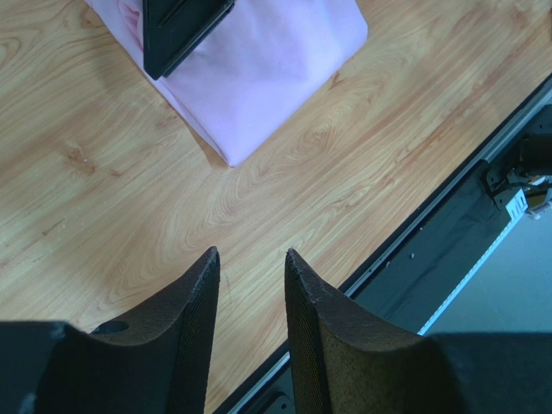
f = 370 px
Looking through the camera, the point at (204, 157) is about 36.3 centimetres away.
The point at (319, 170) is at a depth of 43.0 centimetres.
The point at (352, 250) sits 46.4 centimetres from the camera.
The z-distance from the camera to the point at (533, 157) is 56.2 centimetres.
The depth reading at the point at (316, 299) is 9.5 centimetres.
